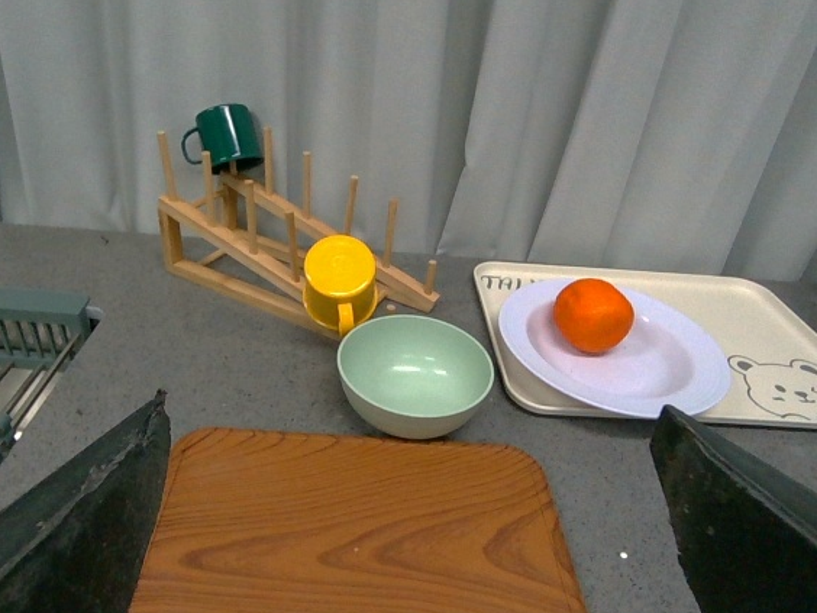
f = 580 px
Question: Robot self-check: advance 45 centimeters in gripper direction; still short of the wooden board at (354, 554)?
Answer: no

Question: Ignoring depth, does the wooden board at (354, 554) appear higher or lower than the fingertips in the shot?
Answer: lower

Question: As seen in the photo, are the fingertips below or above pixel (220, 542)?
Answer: above

